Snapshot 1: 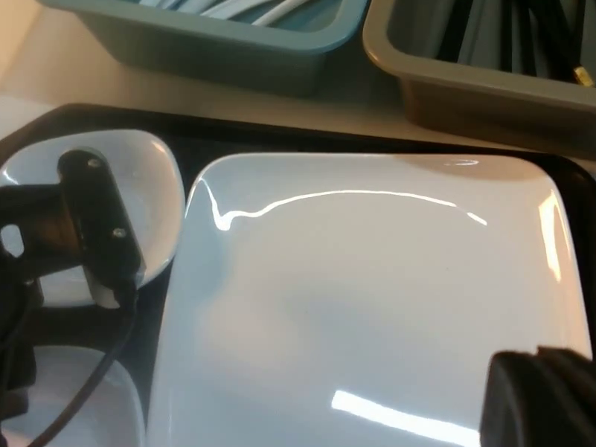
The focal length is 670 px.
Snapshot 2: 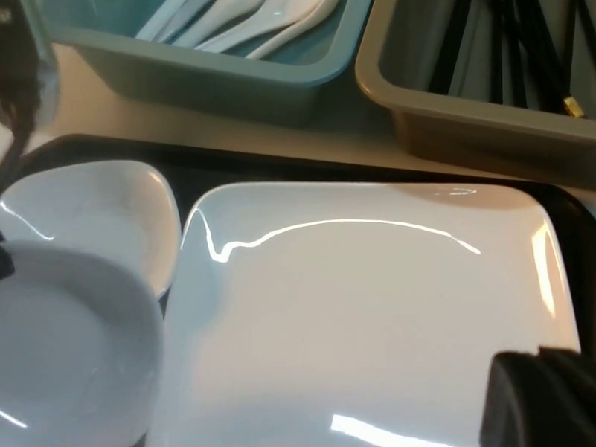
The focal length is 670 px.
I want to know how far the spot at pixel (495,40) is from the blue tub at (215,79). 0.23m
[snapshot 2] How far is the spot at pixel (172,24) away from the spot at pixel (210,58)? 0.15m
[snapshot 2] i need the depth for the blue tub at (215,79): 0.45m
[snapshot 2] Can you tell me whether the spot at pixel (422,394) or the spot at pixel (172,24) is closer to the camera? The spot at pixel (422,394)
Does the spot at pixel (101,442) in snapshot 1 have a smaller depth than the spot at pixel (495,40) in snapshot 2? Yes
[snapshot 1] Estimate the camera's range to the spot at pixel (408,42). 0.46m
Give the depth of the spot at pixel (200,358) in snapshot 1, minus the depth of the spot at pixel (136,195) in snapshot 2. -0.06m
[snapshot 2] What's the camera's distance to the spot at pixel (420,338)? 0.40m
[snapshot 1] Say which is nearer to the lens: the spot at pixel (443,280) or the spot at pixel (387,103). The spot at pixel (443,280)
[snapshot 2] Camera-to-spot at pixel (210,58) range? 0.43m
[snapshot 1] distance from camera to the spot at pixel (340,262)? 0.42m
